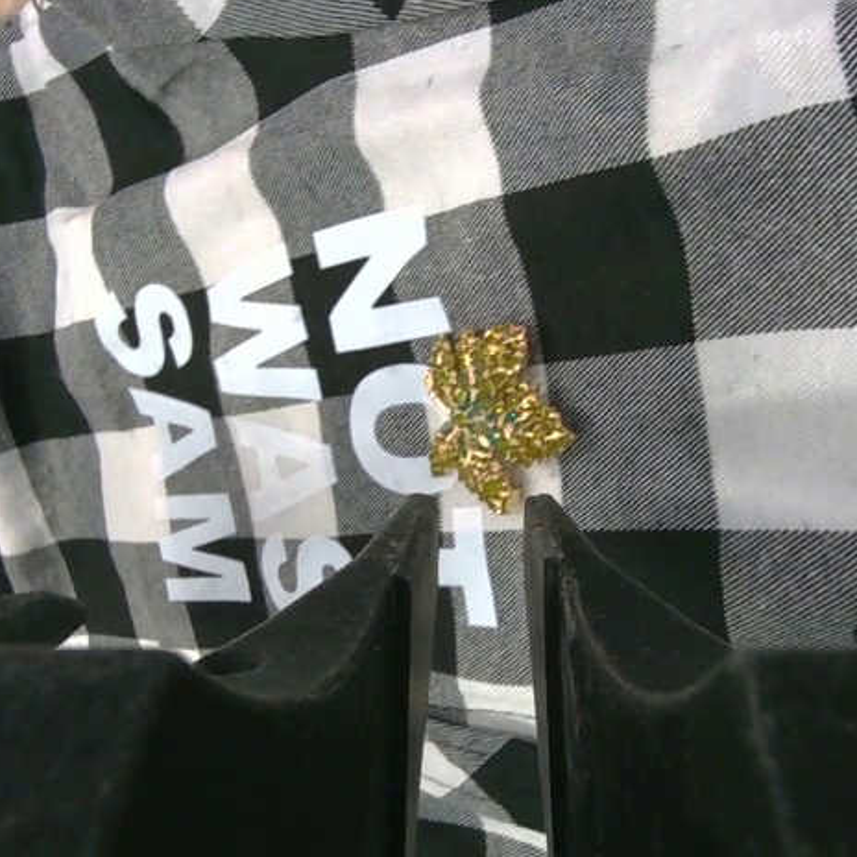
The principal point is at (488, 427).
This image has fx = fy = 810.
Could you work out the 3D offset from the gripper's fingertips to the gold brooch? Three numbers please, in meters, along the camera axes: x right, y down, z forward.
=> 0.005, -0.014, 0.030
